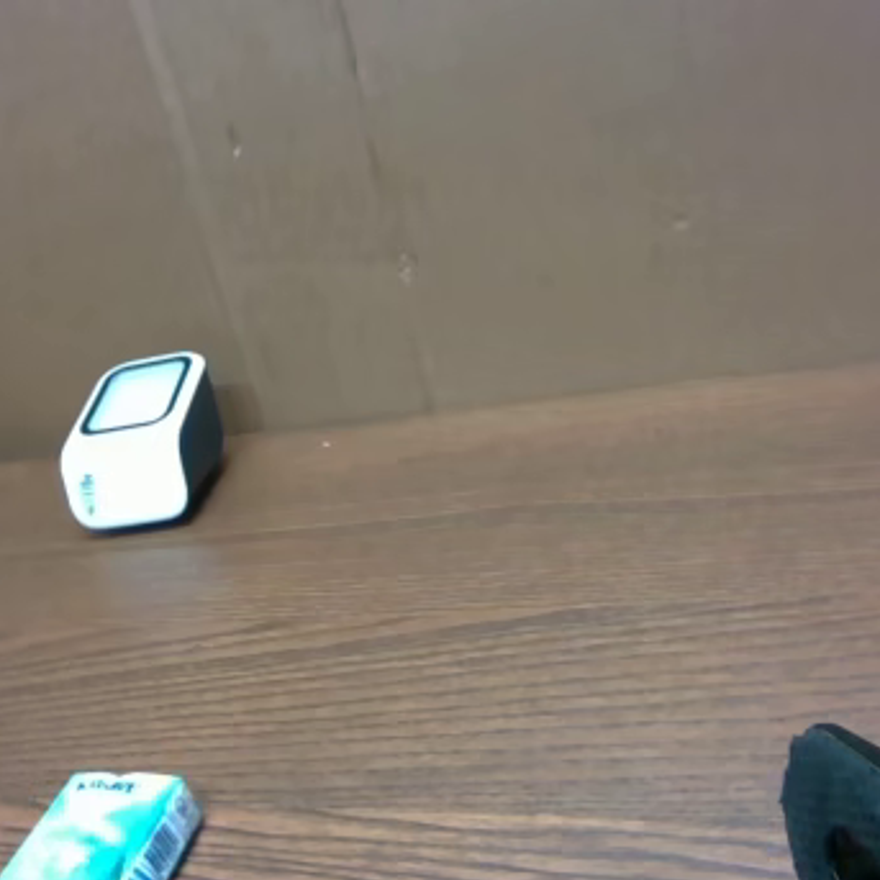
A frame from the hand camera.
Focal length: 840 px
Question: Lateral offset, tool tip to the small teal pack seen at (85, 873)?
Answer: 10.8 cm left.

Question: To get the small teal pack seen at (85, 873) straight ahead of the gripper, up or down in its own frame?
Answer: Down.

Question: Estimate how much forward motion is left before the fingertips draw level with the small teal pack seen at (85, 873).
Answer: Around 13.1 cm.

